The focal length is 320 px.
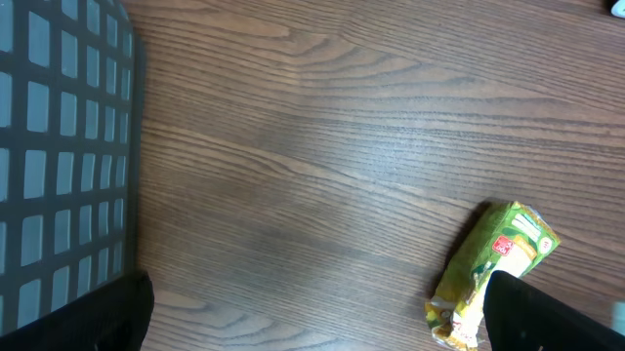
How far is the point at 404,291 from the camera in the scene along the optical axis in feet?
1.025

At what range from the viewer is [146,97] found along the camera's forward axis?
1.027 feet

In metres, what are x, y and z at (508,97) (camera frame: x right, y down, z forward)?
(0.189, -0.078, 0.307)

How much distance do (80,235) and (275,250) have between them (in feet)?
0.527

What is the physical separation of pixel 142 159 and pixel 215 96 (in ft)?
0.318

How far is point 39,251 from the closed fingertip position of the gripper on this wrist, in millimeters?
174

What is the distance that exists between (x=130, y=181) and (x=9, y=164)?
0.139 m

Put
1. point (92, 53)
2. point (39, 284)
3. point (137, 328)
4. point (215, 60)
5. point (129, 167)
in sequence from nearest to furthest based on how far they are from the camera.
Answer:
point (137, 328), point (39, 284), point (92, 53), point (129, 167), point (215, 60)

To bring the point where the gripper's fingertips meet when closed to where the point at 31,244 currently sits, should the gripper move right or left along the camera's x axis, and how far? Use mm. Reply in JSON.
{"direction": "left", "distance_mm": 153}

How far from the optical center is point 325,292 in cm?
31.4

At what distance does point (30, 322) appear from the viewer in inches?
6.79

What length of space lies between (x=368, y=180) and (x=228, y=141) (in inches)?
5.64

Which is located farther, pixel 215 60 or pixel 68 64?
pixel 215 60

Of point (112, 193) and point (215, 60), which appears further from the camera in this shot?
point (215, 60)

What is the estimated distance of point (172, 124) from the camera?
313 mm

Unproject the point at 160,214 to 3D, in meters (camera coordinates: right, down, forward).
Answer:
(-0.153, 0.037, 0.316)

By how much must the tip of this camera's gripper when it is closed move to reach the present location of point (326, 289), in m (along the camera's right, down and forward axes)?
(0.013, 0.078, 0.219)

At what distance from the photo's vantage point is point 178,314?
31.7 centimetres

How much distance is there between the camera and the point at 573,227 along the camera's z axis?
1.011 ft

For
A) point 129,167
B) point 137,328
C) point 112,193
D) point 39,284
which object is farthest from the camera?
point 129,167

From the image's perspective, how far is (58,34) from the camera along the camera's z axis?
0.184 m

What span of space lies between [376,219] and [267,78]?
0.175m

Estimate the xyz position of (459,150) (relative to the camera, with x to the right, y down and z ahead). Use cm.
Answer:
(14.2, -2.6, 30.9)

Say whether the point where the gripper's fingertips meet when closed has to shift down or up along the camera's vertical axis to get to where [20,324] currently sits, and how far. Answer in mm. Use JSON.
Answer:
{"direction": "down", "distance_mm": 45}

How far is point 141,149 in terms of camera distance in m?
0.314

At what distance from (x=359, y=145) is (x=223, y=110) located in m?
0.139

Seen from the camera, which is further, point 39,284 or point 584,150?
point 584,150
